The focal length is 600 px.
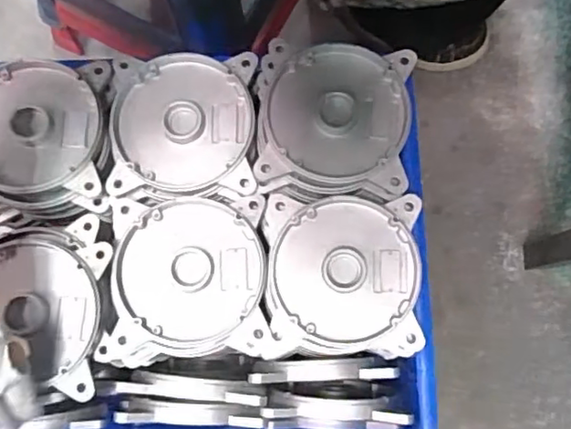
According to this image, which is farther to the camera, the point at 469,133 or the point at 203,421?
the point at 469,133

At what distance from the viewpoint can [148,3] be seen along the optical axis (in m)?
1.019

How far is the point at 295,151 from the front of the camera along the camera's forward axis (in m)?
0.591

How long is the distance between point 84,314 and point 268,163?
0.759 feet

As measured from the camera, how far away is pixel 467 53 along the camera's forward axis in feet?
3.090

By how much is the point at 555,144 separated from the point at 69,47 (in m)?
0.795

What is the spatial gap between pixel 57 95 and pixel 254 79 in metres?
0.209

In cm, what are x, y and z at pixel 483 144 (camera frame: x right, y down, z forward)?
(31.5, -11.1, 95.0)

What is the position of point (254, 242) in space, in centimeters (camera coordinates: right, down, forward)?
(-3.1, 2.7, 58.7)

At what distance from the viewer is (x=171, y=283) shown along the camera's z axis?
0.574 m

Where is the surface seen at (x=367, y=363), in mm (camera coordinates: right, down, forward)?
(83, 151, 605)

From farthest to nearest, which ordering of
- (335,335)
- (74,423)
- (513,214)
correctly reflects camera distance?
(513,214) > (74,423) > (335,335)

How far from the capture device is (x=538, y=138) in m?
0.957

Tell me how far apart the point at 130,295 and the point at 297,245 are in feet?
0.547

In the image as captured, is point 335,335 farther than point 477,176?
No

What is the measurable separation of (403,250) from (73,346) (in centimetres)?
33.0

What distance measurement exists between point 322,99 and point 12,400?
39.6 cm

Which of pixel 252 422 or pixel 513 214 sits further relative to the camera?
pixel 513 214

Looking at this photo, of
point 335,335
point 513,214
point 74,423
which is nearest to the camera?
point 335,335

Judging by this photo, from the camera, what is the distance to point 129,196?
605mm

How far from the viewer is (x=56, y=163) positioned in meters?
0.604

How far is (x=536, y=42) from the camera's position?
0.988 metres

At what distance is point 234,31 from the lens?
0.754m
